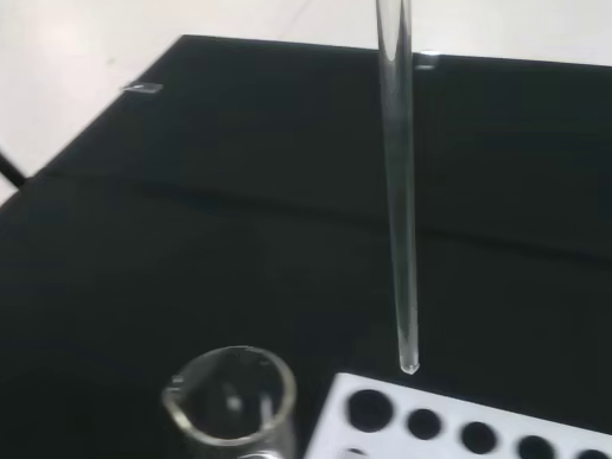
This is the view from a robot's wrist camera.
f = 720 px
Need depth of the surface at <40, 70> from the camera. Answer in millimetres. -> 2600 millimetres
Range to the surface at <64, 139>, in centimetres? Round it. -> 222 centimetres
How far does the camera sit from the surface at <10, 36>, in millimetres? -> 2825 millimetres
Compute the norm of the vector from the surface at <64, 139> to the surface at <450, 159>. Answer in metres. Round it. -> 1.74 metres
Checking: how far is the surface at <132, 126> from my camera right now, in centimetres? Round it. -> 84 centimetres
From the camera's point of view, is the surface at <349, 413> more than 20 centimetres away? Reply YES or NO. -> YES
